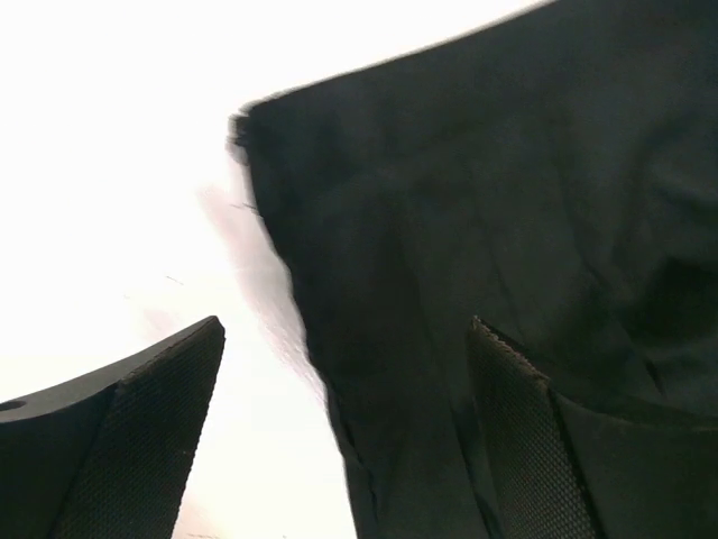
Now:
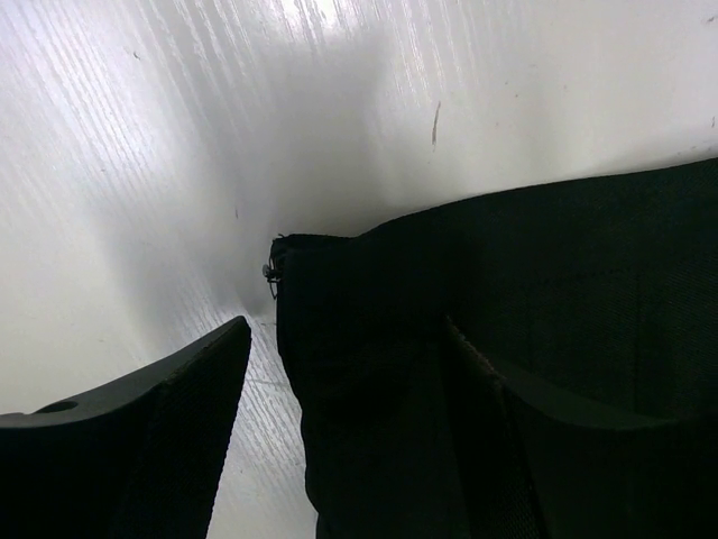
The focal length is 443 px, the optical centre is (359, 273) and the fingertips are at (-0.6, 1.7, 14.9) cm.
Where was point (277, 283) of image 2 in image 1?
[246, 147]
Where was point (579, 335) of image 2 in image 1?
[511, 170]
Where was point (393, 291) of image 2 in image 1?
[345, 150]
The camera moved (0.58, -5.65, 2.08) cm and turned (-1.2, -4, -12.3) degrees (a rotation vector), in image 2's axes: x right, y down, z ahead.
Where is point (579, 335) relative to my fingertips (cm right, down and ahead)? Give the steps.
Match in image 1: (511, 170)
Lens distortion: small
With the camera's turn undone = (511, 170) rotated by (1.2, 4, 12.3) degrees = (567, 196)
Shift in y = 196 - 335 = -139 px
Pixels from centre = 196 - 273 = -77 px
Depth = (focal length * move down - pixels from centre * move ahead) / shift = (443 * (-5.65) - (-77) * 2.08) / (-139) = (-2502.95 - (-160.16)) / (-139) = -2342.79 / (-139) = 16.9 cm
Right of the camera: about 8.6 cm
Down from the camera: about 2.4 cm
Offset = (right, down, depth) - fingertips = (8.6, 2.4, 16.9) - (-0.6, 1.7, 14.9) = (9.2, 0.7, 2.0) cm
Between the fingers? no
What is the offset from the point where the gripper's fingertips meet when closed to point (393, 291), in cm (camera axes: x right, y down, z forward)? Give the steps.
Match in image 1: (345, 150)
Lens distortion: small
With the camera's turn undone = (345, 150) rotated by (1.2, 4, 12.3) degrees = (403, 143)
Shift in y = 143 - 291 = -148 px
Pixels from centre = 143 - 273 = -130 px
Depth = (focal length * move down - pixels from centre * move ahead) / shift = (443 * (-5.65) - (-130) * 2.08) / (-148) = (-2502.95 - (-270.4)) / (-148) = -2232.55 / (-148) = 15.1 cm
Right of the camera = (x - centre x) * depth / focal length = (393 - 359) * 15.1 / 443 = 1.2 cm
Down from the camera = (y - centre y) * depth / focal length = (291 - 273) * 15.1 / 443 = 0.6 cm
Offset = (right, down, depth) - fingertips = (1.2, 0.6, 15.1) - (-0.6, 1.7, 14.9) = (1.8, -1.1, 0.2) cm
Between the fingers? maybe
